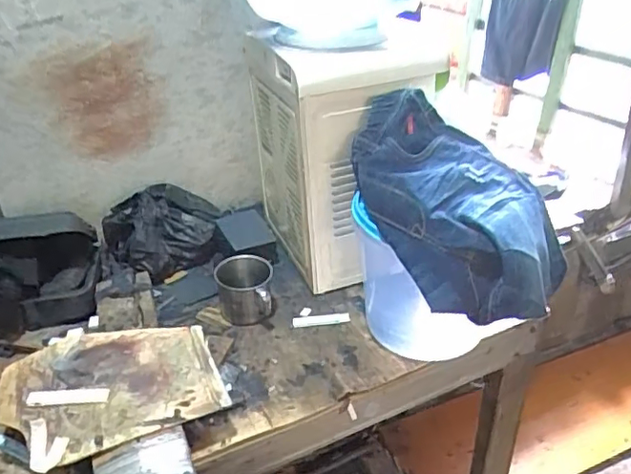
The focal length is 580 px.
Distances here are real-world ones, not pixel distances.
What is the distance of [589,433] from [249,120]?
1.32 metres

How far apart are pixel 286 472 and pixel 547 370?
0.91 meters

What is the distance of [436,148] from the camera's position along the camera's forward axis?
0.74 meters

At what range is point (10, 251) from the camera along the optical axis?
31.19 inches

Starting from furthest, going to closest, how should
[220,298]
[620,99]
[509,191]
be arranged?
1. [620,99]
2. [220,298]
3. [509,191]

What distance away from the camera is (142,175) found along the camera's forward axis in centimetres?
102.8

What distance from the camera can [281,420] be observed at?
2.285 feet

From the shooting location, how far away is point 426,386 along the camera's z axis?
0.80 metres

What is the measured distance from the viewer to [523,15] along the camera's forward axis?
2233 millimetres

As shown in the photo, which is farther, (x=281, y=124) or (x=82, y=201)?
(x=82, y=201)

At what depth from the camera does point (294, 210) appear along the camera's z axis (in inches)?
36.83

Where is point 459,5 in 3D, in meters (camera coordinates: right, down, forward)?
(0.541, -0.868, 2.173)

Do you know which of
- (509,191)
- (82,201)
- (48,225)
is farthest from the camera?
(82,201)

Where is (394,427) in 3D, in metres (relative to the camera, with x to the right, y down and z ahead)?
(0.219, 0.526, 1.599)

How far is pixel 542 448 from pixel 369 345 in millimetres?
1065

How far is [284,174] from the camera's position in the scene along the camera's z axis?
917 millimetres

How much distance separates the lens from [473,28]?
2.28 m

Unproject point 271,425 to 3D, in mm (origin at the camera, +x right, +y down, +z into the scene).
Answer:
(-53, 226, 694)

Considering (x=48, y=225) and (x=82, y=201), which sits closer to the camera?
(x=48, y=225)

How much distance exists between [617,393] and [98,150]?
1.66 m

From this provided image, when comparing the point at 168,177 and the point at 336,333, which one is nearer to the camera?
the point at 336,333

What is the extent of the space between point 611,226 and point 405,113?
140.7cm

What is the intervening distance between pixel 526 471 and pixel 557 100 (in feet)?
4.19
